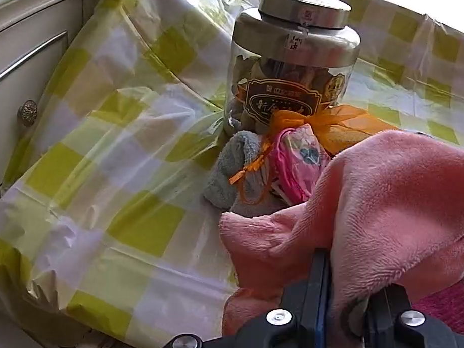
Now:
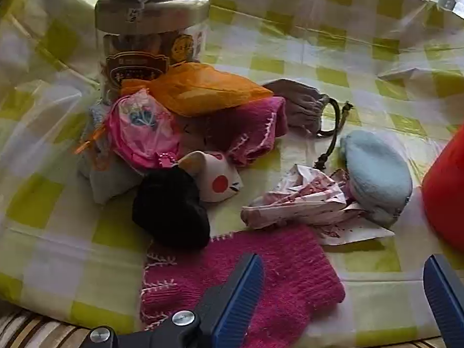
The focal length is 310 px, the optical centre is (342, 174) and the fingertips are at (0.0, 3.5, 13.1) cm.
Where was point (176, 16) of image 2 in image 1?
[330, 53]
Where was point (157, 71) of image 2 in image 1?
[307, 106]
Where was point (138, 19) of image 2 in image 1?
[299, 48]
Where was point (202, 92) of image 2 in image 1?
[359, 136]
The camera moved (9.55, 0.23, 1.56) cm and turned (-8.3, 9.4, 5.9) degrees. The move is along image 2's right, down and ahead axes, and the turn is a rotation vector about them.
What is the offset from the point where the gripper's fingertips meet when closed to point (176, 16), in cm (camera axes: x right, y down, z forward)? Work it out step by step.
Same point in image 1: (330, 53)
Lens distortion: too large to triangulate
Depth by eye ≈ 23.9 cm
Right of the camera ≈ -15.9 cm
Down from the camera ≈ -15.3 cm
From the fingertips = (right, down, depth) - fingertips = (-15.9, -15.3, 23.9) - (0.0, 3.5, 13.1) = (-15.9, -18.8, 10.8) cm
Would closing now pinch that exact spot? no
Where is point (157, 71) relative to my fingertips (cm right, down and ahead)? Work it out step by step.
Same point in image 1: (307, 106)
Lens distortion: too large to triangulate
Depth by eye ≈ 26.1 cm
Right of the camera ≈ -18.7 cm
Down from the camera ≈ -10.5 cm
From the fingertips = (right, down, depth) - fingertips = (-18.7, -10.5, 26.1) - (0.0, 3.5, 13.1) = (-18.7, -14.0, 13.0) cm
Would closing now pinch that exact spot? no
